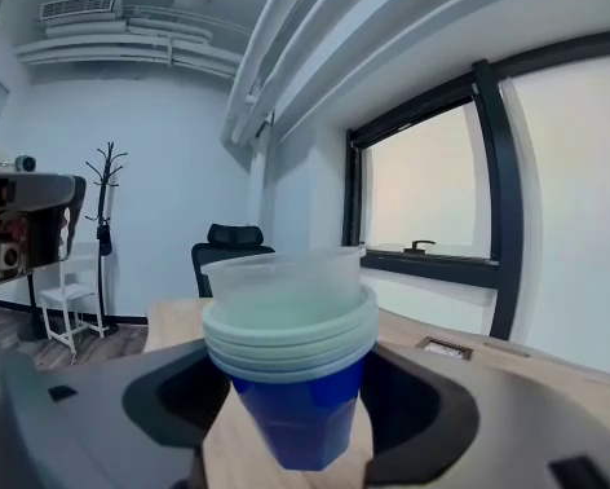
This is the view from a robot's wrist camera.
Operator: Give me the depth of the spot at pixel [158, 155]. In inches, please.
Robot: 61.6 inches
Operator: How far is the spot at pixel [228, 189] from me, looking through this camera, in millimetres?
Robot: 1951 millimetres
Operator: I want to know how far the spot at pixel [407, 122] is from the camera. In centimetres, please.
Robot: 90.5 centimetres
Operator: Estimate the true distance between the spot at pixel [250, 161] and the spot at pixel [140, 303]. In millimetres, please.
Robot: 1908 millimetres
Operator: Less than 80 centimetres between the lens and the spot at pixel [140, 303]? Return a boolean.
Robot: false
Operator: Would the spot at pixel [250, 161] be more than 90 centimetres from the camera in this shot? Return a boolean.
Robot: true
